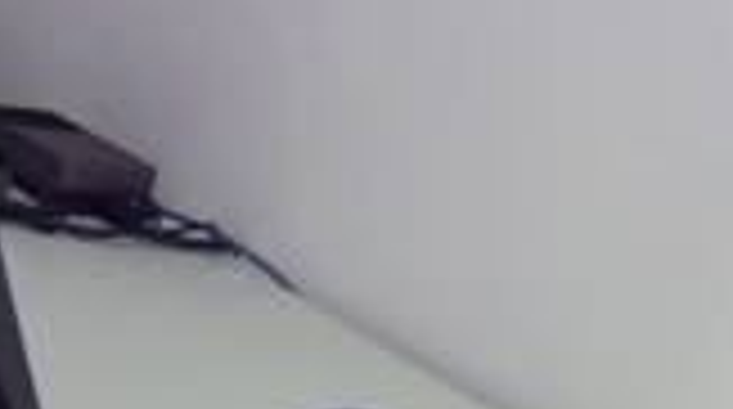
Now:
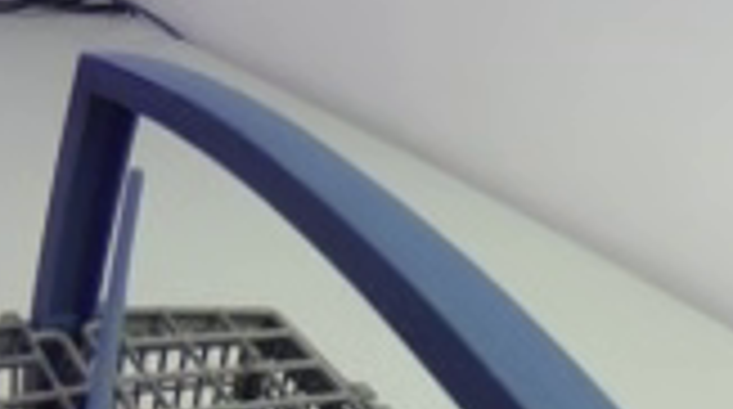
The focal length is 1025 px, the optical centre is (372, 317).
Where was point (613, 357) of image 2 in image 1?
out of view
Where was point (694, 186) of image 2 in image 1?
out of view
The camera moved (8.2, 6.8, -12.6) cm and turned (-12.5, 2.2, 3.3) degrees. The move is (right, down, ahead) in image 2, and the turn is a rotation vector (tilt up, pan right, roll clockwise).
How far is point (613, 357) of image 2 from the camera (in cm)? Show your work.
Same point in image 1: out of view, so can't triangulate
Estimated depth: about 63.8 cm
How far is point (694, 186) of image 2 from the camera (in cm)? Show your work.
Same point in image 1: out of view, so can't triangulate
Estimated depth: about 73.9 cm
